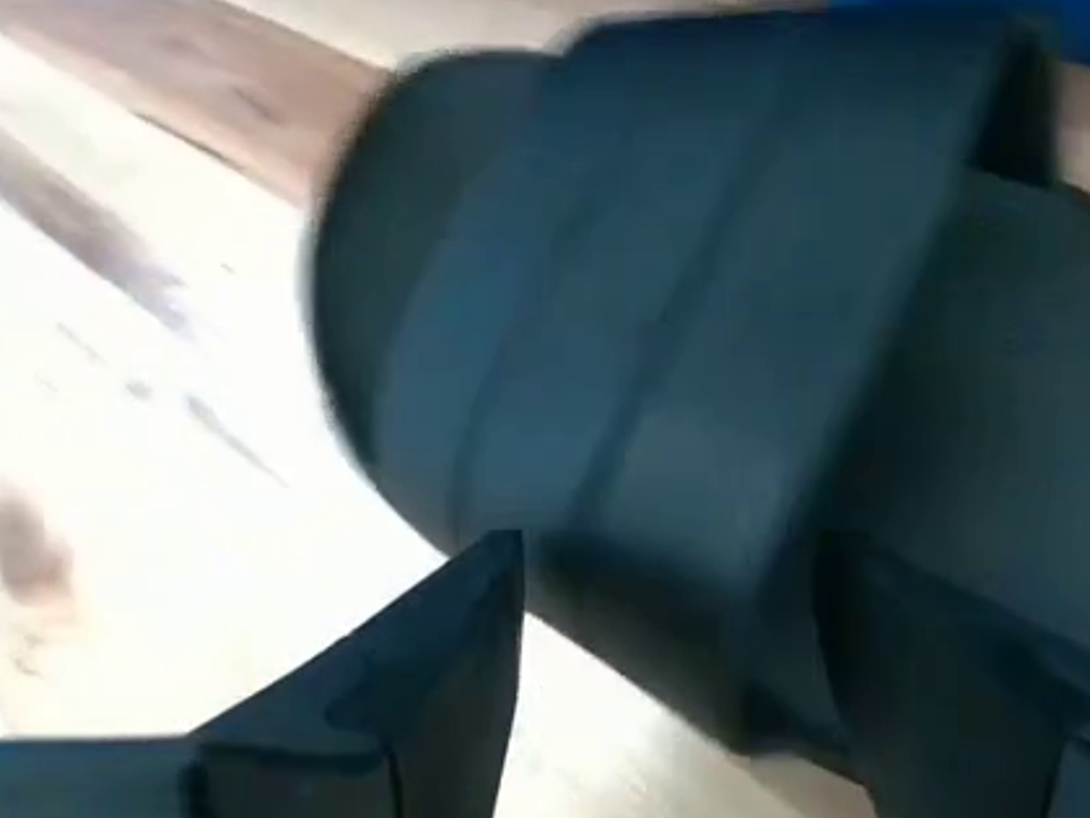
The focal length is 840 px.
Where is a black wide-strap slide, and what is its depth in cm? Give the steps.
Pixel: (943, 466)
Endpoints: (859, 11), (859, 780)
Apparent size = 780 - 11 = 769 px
Actual size ≈ 10.1 cm
Distance from the camera = focal length * actual size / apparent size = 840 * 10.1 / 769 = 11.0 cm
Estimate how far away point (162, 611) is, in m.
0.197
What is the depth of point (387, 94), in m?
0.188
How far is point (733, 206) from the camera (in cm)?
11.2
